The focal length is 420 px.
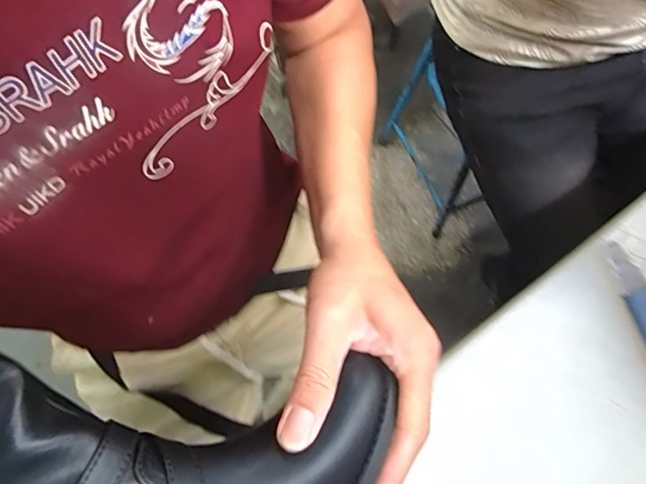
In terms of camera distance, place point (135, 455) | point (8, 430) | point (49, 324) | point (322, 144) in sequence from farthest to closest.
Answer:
point (322, 144), point (49, 324), point (135, 455), point (8, 430)

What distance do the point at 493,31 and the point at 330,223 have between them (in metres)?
0.43

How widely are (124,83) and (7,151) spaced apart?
0.06 metres

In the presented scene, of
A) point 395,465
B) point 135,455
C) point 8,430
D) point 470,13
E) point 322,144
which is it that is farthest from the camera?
point 470,13

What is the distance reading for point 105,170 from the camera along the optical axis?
0.24 meters

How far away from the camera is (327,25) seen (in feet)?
1.14

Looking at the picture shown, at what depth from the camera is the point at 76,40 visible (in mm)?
184

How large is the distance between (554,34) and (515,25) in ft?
0.16

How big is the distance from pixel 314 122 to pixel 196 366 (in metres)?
0.30

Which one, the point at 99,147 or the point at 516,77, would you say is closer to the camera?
the point at 99,147

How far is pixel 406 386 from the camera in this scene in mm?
230

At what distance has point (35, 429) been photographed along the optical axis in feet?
0.59

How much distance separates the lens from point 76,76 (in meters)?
0.19

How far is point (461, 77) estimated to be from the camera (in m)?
0.60

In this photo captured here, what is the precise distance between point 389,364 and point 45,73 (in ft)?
0.70

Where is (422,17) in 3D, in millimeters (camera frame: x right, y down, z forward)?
(319, -717, 1332)

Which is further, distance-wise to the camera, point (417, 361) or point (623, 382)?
point (623, 382)

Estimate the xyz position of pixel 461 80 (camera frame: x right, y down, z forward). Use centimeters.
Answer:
(20.2, -23.7, 60.7)

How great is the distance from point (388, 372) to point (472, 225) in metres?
1.05

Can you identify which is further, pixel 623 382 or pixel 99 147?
pixel 623 382

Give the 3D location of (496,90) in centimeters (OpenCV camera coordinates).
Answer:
(24.5, -21.4, 58.4)

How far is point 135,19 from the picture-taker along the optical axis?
19.5cm

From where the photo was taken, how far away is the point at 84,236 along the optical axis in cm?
25.2
